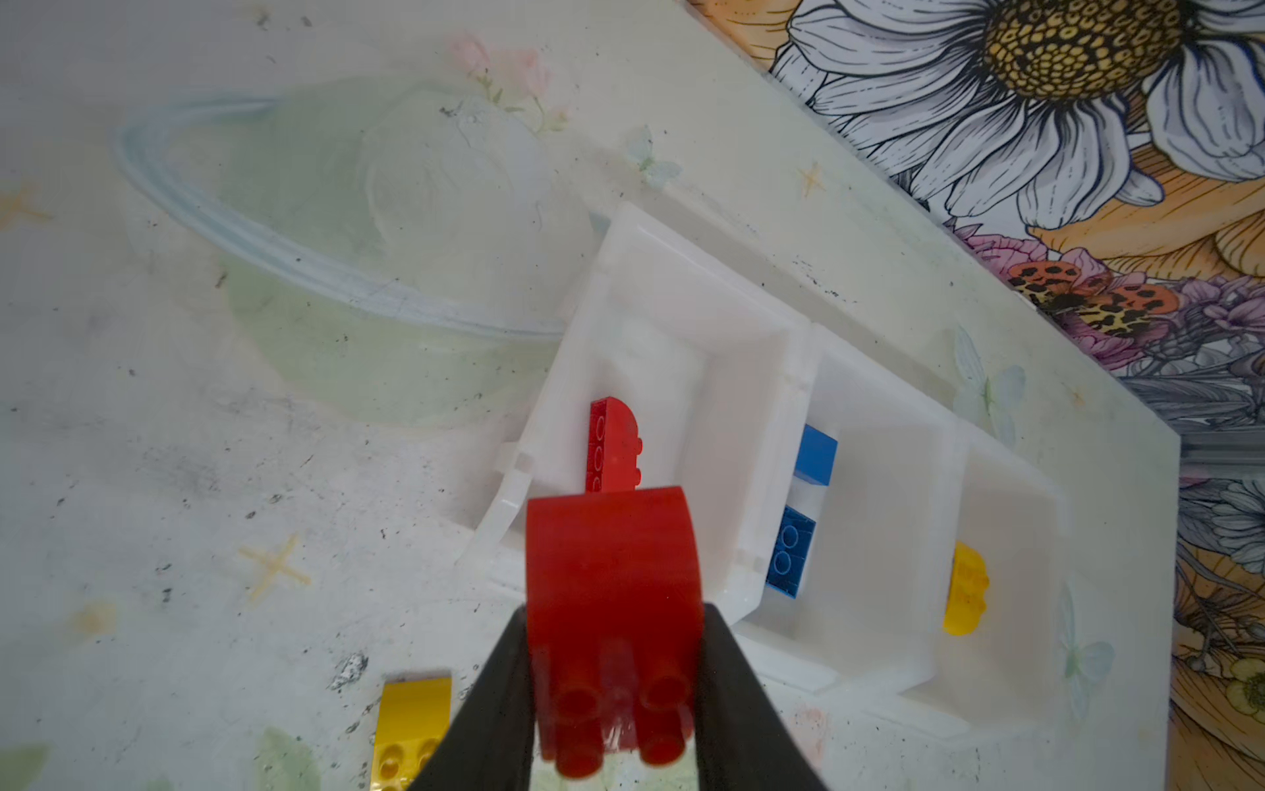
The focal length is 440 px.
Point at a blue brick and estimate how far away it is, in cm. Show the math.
Position in the image: (814, 463)
Opposite edges: (810, 482), (822, 433)
Size in the image = sqrt((822 - 810)^2 + (482 - 433)^2) = 50 px
Real size: about 3.3 cm
Distance = focal length * real size / size in the image = 440 * 3.3 / 50 = 29.0 cm
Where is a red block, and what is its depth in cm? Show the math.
Position in the image: (613, 556)
Opposite edges: (528, 640), (702, 626)
Size in the image = sqrt((702 - 528)^2 + (640 - 626)^2) = 175 px
Real size: about 3.1 cm
Distance = focal length * real size / size in the image = 440 * 3.1 / 175 = 7.8 cm
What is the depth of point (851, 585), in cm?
28.3
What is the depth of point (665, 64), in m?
0.329
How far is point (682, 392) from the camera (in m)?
0.297
